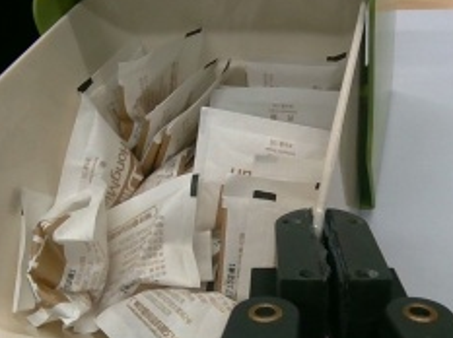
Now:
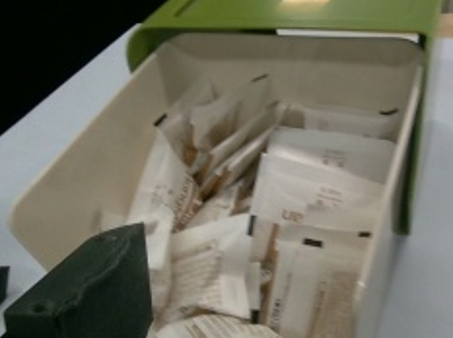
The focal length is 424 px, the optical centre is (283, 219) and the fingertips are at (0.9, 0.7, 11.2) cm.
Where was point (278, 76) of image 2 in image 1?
[214, 30]
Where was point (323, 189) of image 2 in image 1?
[272, 142]
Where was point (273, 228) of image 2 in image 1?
[220, 189]
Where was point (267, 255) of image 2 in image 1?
[216, 221]
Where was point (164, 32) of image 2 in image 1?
out of view
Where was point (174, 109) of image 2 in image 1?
[99, 75]
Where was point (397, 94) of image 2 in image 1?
[344, 37]
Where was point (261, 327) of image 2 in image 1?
[214, 294]
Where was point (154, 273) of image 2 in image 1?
[85, 247]
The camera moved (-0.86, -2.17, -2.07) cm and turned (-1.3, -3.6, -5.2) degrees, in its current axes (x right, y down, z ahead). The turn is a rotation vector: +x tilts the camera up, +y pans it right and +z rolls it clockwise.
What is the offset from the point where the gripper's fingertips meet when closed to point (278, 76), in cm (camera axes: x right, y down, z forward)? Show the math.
Match in image 1: (214, 30)
Lens distortion: small
Without the rotation = (214, 30) rotated by (1.3, 3.6, 5.2) degrees = (258, 15)
Disparity in y = 15 - 76 = -61 px
Pixels from centre = 15 - 219 = -204 px
Depth = (focal length * move down - pixels from centre * move ahead) / disparity = (424 * (-2.17) - (-204) * (-2.07)) / (-61) = (-920.08 - 422.28) / (-61) = -1342.36 / (-61) = 22.0 cm
Right of the camera = (x - centre x) * depth / focal length = (278 - 283) * 22.0 / 424 = -0.3 cm
Down from the camera = (y - centre y) * depth / focal length = (76 - 219) * 22.0 / 424 = -7.4 cm
Offset = (right, down, depth) - fingertips = (-0.3, -7.4, 22.0) - (0.9, 0.7, 11.2) = (-1.2, -8.1, 10.8) cm
Between the fingers? no
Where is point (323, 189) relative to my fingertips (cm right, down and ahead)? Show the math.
Match in image 1: (272, 142)
Lens distortion: small
Without the rotation = (272, 142) rotated by (1.3, 3.6, 5.2) degrees = (306, 132)
Disparity in y = 132 - 189 = -57 px
Pixels from centre = 132 - 219 = -87 px
Depth = (focal length * move down - pixels from centre * move ahead) / disparity = (424 * (-2.17) - (-87) * (-2.07)) / (-57) = (-920.08 - 180.09) / (-57) = -1100.17 / (-57) = 19.3 cm
Right of the camera = (x - centre x) * depth / focal length = (323 - 283) * 19.3 / 424 = 1.8 cm
Down from the camera = (y - centre y) * depth / focal length = (189 - 219) * 19.3 / 424 = -1.4 cm
Offset = (right, down, depth) - fingertips = (1.8, -1.4, 19.3) - (0.9, 0.7, 11.2) = (0.9, -2.1, 8.1) cm
Between the fingers? no
